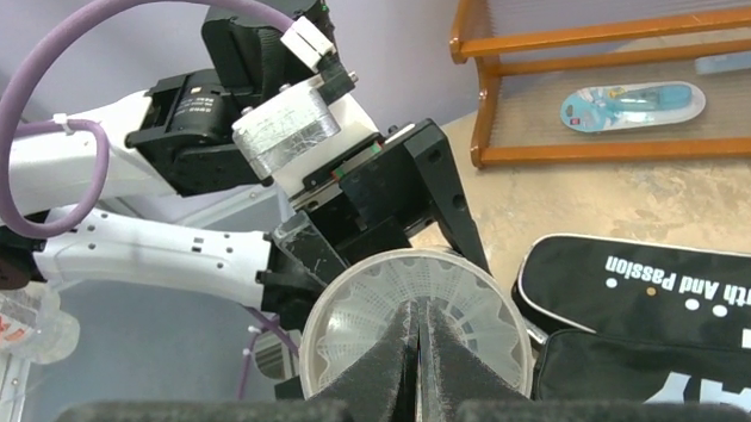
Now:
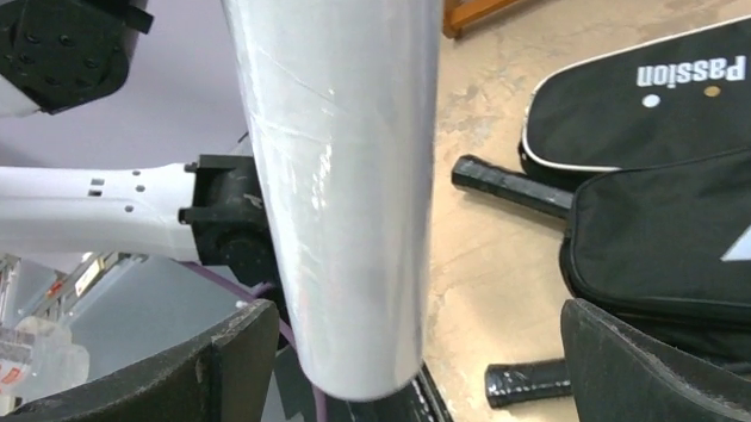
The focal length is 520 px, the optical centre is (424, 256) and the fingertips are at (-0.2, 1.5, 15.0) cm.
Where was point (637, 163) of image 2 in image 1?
[590, 325]
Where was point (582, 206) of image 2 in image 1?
[552, 349]
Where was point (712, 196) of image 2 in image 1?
[634, 368]
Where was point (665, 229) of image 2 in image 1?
[601, 381]
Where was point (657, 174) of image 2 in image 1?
[605, 341]
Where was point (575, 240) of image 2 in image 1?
[542, 371]
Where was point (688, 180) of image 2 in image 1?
[623, 352]
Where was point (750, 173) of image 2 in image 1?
[661, 360]
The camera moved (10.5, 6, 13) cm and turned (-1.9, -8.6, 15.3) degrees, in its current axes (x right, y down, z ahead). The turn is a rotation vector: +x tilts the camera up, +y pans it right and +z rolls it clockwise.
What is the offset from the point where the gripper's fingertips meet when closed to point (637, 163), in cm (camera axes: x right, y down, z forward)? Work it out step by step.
In image 1: (590, 325)
Lens distortion: small
Without the rotation = (590, 325) rotated by (1.9, 8.6, -15.3) degrees = (691, 252)
Disparity in y = 252 - 163 = 89 px
Pixels from centre = 252 - 256 = -4 px
Depth = (focal length × move down - pixels from centre × move ahead) / disparity = (520 × 6 - (-4) × 13) / 89 = (3120 - (-52)) / 89 = 3172 / 89 = 35.6 cm
Right of the camera = (x - centre x) × depth / focal length = (637 - 424) × 35.6 / 520 = 14.6 cm
Down from the camera = (y - centre y) × depth / focal length = (163 - 256) × 35.6 / 520 = -6.4 cm
From the fingertips = (right, down, depth) - fingertips = (14.6, -6.4, 35.6) - (-0.2, 1.5, 15.0) = (14.8, -7.9, 20.6) cm
Between the fingers? no
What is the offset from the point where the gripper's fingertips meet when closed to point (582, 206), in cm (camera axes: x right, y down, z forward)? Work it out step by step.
In image 1: (552, 349)
Lens distortion: small
Without the rotation = (552, 349) rotated by (1.9, 8.6, -15.3) degrees = (656, 286)
Disparity in y = 286 - 206 = 80 px
Pixels from centre = 286 - 256 = 30 px
Depth = (focal length × move down - pixels from centre × move ahead) / disparity = (520 × 6 - 30 × 13) / 80 = (3120 - 390) / 80 = 2730 / 80 = 34.1 cm
Right of the camera = (x - centre x) × depth / focal length = (582 - 424) × 34.1 / 520 = 10.4 cm
Down from the camera = (y - centre y) × depth / focal length = (206 - 256) × 34.1 / 520 = -3.3 cm
From the fingertips = (right, down, depth) - fingertips = (10.4, -3.3, 34.1) - (-0.2, 1.5, 15.0) = (10.6, -4.8, 19.1) cm
Between the fingers? no
